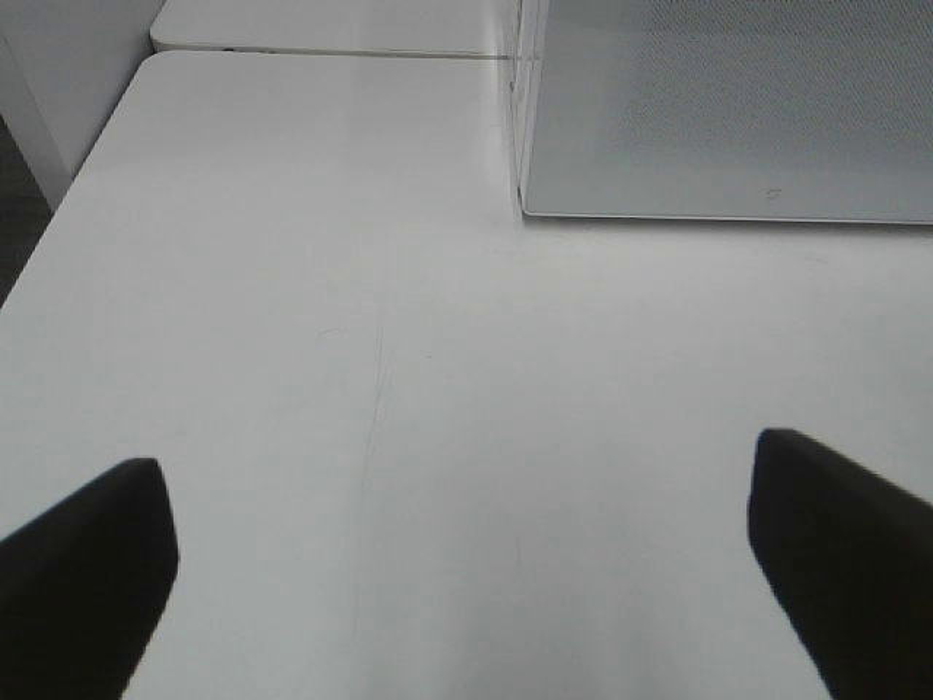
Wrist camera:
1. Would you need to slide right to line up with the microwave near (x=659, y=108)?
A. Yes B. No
A
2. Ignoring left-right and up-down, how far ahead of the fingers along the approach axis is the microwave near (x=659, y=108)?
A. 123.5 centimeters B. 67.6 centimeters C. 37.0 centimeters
C
